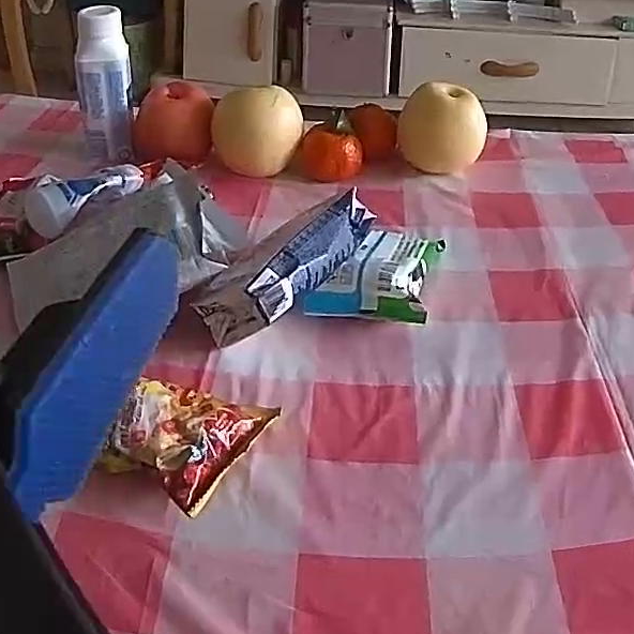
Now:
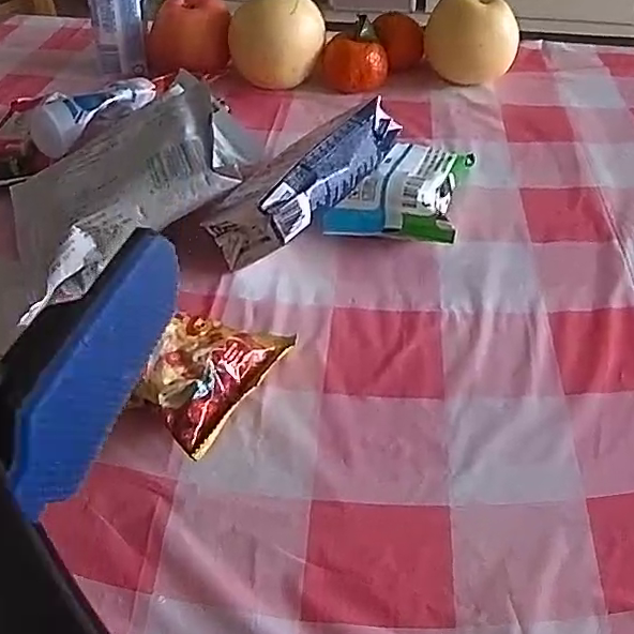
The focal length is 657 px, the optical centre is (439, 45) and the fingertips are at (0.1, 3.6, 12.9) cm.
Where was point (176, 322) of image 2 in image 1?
[169, 391]
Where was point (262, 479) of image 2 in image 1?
[252, 535]
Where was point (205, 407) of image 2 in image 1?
[198, 470]
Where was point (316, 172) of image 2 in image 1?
[297, 259]
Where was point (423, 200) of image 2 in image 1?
[397, 284]
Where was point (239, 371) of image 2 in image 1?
[229, 438]
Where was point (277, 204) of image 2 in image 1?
[262, 287]
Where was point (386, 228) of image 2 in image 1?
[362, 310]
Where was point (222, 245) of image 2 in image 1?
[210, 324]
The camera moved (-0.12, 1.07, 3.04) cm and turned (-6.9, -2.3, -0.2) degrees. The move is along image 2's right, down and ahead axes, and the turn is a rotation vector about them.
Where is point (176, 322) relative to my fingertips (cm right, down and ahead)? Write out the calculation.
Same point in image 1: (169, 391)
Lens distortion: too large to triangulate
Depth ≈ 26.1 cm
Right of the camera ≈ -11.9 cm
Down from the camera ≈ 12.5 cm
From the fingertips = (right, down, depth) - fingertips = (-11.9, 12.5, 26.1) - (0.1, 3.6, 12.9) = (-12.0, 8.9, 13.2) cm
Between the fingers? no
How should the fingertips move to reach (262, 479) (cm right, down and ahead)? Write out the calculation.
Same point in image 1: (252, 535)
Lens distortion: too large to triangulate
Depth ≈ 21.8 cm
Right of the camera ≈ -7.2 cm
Down from the camera ≈ 17.7 cm
From the fingertips = (right, down, depth) - fingertips = (-7.2, 17.7, 21.8) - (0.1, 3.6, 12.9) = (-7.3, 14.1, 8.9) cm
Between the fingers? no
